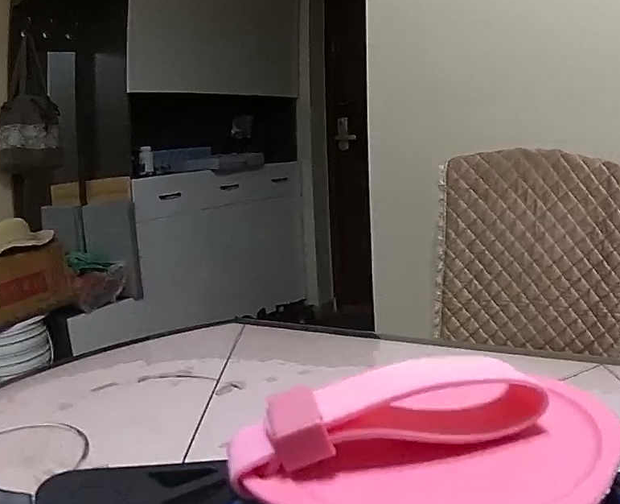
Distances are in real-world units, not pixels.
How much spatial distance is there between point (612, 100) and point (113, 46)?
6.574 feet

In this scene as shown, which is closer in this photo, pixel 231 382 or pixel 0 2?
pixel 231 382

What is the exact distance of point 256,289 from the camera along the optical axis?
3.075 meters

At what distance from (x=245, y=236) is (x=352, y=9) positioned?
1379mm

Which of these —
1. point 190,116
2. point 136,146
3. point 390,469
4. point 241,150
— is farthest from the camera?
point 241,150

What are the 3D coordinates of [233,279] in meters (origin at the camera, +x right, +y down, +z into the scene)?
(-0.374, 0.128, 2.919)

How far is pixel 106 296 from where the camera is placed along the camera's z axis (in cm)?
236.2

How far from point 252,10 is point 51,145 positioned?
4.059 feet

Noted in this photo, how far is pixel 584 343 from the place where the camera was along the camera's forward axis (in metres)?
1.121

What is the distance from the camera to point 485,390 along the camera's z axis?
0.127 meters

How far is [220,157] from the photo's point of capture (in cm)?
293.8

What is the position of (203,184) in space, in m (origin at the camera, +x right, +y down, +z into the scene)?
(-0.497, -0.316, 2.753)

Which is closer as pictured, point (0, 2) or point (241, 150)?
point (0, 2)

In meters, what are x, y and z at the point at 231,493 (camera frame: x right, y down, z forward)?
(-0.018, 0.051, 0.121)

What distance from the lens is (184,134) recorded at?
9.450 feet

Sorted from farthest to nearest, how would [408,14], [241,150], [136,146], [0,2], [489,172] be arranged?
1. [241,150]
2. [136,146]
3. [0,2]
4. [408,14]
5. [489,172]

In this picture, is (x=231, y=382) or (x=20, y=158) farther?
(x=20, y=158)

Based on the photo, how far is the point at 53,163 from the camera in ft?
7.742

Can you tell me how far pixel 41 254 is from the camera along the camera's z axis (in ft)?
6.904

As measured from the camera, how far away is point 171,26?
2.519m

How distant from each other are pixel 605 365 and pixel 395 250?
1024mm

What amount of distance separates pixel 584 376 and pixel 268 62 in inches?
111.84

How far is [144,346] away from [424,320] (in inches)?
37.61
